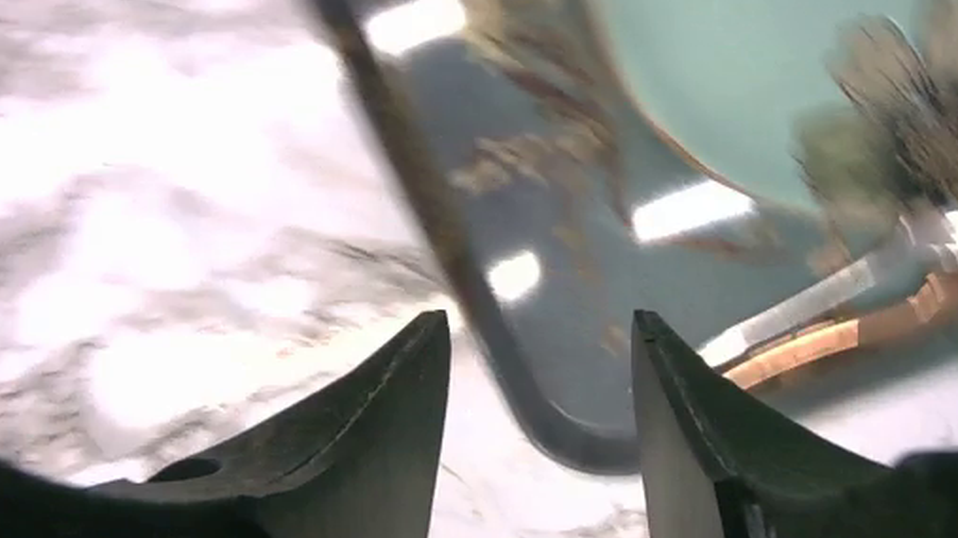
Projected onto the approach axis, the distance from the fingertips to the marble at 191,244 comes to 10.0 cm.
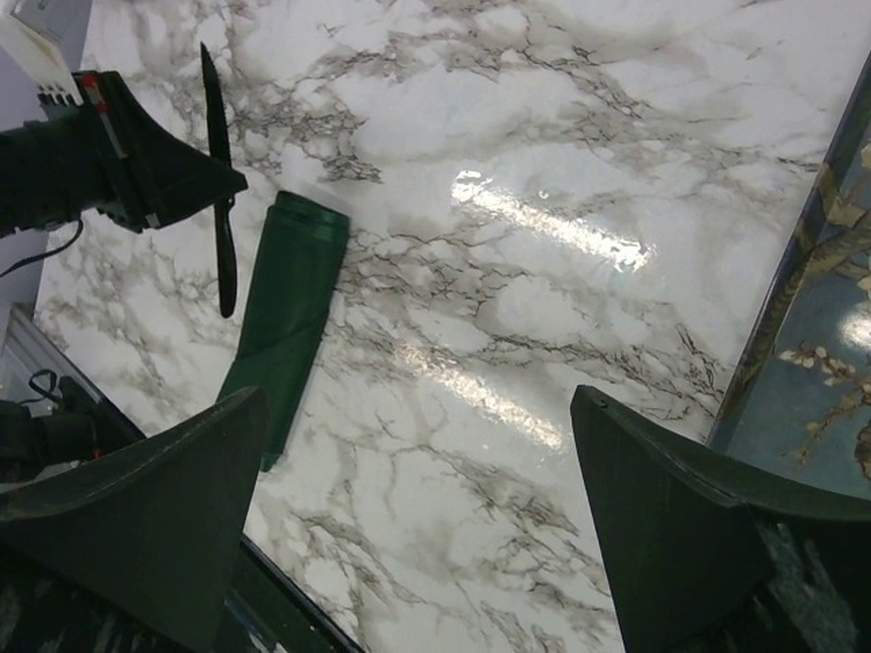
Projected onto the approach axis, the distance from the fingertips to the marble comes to 22.7 cm.
